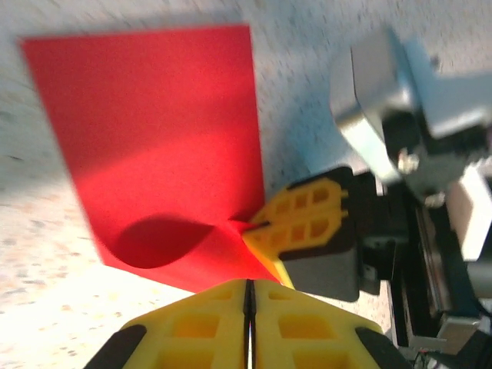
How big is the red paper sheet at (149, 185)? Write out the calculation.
Real size ≈ 11.7 cm
Edges: (135, 34), (158, 281)
Size in pixels = √((158 - 135)² + (281 - 34)²) = 248 px
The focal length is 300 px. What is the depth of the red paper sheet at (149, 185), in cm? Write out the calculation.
Distance from the camera = focal length · real size / size in pixels = 300 · 11.7 / 248 = 14.2 cm
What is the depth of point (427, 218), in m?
0.124
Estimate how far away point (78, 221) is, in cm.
12.7
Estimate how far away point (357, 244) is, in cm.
12.7
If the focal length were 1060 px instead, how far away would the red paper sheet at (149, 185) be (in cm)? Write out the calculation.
Distance from the camera = focal length · real size / size in pixels = 1060 · 11.7 / 248 = 50.0 cm
